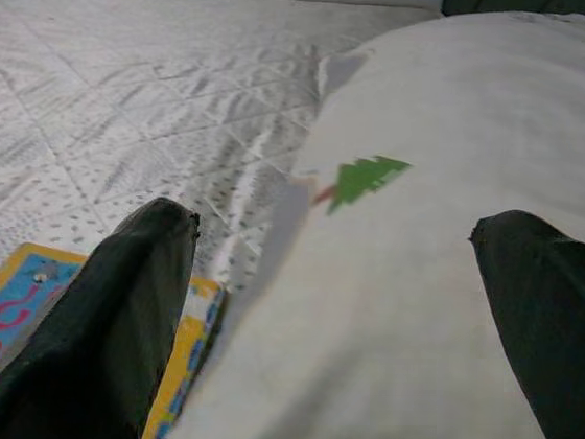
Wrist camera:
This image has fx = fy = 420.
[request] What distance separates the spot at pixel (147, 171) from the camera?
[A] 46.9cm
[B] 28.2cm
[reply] [A]
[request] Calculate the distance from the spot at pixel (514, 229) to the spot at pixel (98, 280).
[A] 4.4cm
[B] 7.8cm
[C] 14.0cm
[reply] [B]
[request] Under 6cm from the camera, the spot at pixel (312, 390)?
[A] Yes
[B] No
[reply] [B]
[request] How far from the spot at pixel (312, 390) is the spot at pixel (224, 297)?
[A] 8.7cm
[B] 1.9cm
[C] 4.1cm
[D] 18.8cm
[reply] [D]
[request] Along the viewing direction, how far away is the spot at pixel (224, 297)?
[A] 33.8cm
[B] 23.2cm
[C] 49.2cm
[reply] [A]
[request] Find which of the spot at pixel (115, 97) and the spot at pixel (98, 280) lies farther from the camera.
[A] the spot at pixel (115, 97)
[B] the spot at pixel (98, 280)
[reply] [A]
